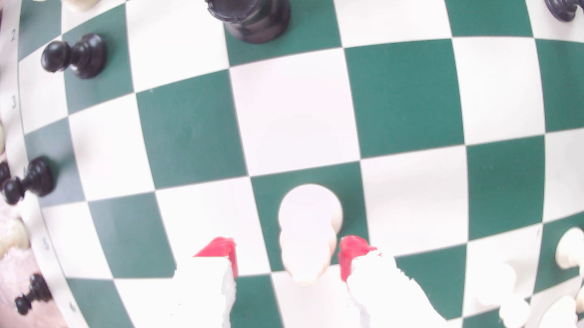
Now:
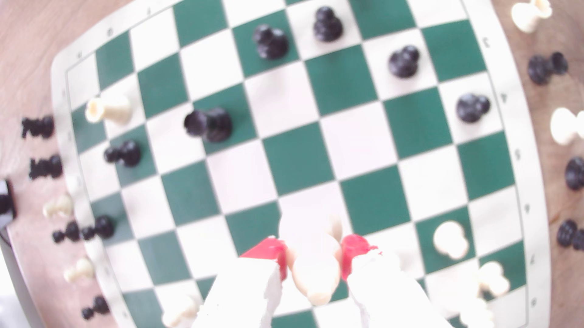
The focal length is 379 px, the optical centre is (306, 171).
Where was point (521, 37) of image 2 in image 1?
out of view
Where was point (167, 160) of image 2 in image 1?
[154, 67]
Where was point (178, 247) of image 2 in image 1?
[158, 221]
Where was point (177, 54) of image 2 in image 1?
out of view
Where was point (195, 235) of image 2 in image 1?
[189, 206]
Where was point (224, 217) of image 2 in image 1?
[250, 181]
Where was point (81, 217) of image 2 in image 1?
[14, 157]
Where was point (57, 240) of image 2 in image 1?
out of view
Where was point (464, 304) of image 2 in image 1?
out of view
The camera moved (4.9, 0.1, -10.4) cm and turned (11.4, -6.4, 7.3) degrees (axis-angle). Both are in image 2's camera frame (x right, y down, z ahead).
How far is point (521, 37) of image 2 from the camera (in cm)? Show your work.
In image 1: out of view, so can't triangulate
Depth ~ 19.7 cm
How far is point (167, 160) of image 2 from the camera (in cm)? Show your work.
In image 1: (154, 67)
Lens distortion: too large to triangulate
Depth ~ 23.3 cm
